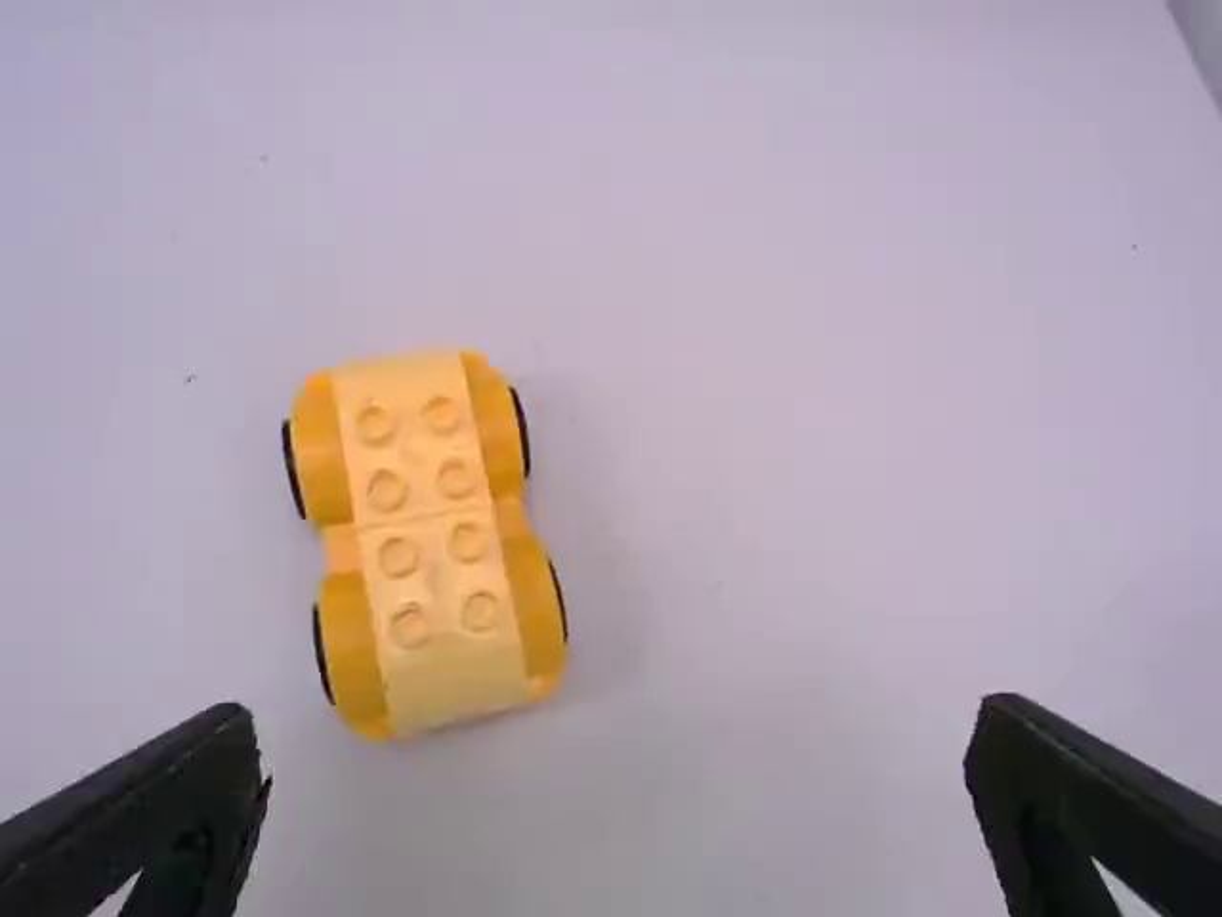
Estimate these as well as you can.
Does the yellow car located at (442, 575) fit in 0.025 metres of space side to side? No.
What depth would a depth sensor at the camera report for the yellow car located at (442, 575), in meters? Around 0.170 metres.
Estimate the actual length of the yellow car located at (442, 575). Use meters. Around 0.089 metres.
